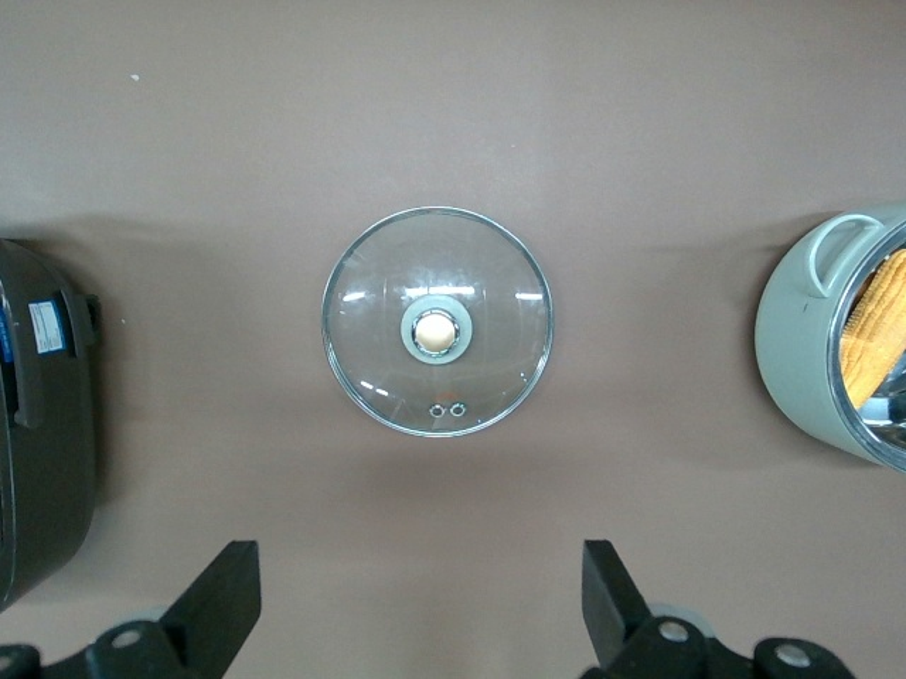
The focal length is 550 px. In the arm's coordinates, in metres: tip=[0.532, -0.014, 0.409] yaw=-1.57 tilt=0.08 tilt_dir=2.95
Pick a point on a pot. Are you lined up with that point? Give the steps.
Pot: pixel (813, 341)
Spot straight below the gripper: (452, 346)
Offset right in the image ≈ 0.305 m
Offset up in the image ≈ 0.010 m
Image right, in the arm's axes = (cos(yaw), sin(yaw)) = (cos(-1.57), sin(-1.57)) = (0.001, -1.000)
Image up, in the arm's axes = (-sin(yaw), cos(yaw)) = (1.000, 0.001)
Move = offset right × image right + offset up × image up = 0.305 × (0.001, -1.000) + 0.010 × (1.000, 0.001) = (0.010, -0.305) m
Target = tip + move = (0.532, -0.014) + (0.010, -0.305) = (0.542, -0.319) m
Distance to move = √(0.010² + (-0.305)²) = 0.305 m
Lined up (within 0.02 m)? 0.305 ≥ 0.02, so no
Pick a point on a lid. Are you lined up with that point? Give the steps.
Lid: pixel (436, 324)
Spot straight below the gripper: (452, 346)
Offset right in the image ≈ -0.015 m
Offset up in the image ≈ 0.021 m
Image right, in the arm's axes = (cos(yaw), sin(yaw)) = (cos(-1.57), sin(-1.57)) = (0.001, -1.000)
Image up, in the arm's axes = (-sin(yaw), cos(yaw)) = (1.000, 0.001)
Move = offset right × image right + offset up × image up = -0.015 × (0.001, -1.000) + 0.021 × (1.000, 0.001) = (0.021, 0.015) m
Target = tip + move = (0.532, -0.014) + (0.021, 0.015) = (0.553, 0.001) m
Distance to move = √(0.021² + 0.015²) = 0.026 m
Lined up (within 0.02 m)? 0.026 ≥ 0.02, so no
